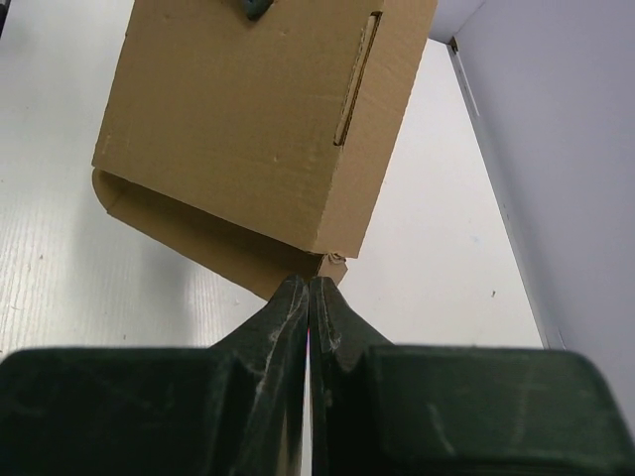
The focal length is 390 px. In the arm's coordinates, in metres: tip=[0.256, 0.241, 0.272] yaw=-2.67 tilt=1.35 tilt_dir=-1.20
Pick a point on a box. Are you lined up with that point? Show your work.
Box: pixel (249, 110)
Where the gripper would land if lowered straight down: (197, 368)
Error right in the picture ≈ -0.029 m (measured in the arm's xy plane; from this camera angle, the point appears right of the landing spot)
Error up in the picture ≈ 0.077 m
Picture right, in the arm's axes = (cos(yaw), sin(yaw)) = (cos(-2.67), sin(-2.67)) = (-0.891, -0.454)
Picture up, in the arm's axes = (-sin(yaw), cos(yaw)) = (0.454, -0.891)
Move = error right * picture right + error up * picture up = -0.029 * (-0.891, -0.454) + 0.077 * (0.454, -0.891) = (0.061, -0.055) m
Target = tip + move = (0.256, 0.241) + (0.061, -0.055) = (0.317, 0.186) m
Length of the move = sqrt(0.061^2 + (-0.055)^2) = 0.082 m
Lined up (within 0.02 m)? 0.082 >= 0.02, so no
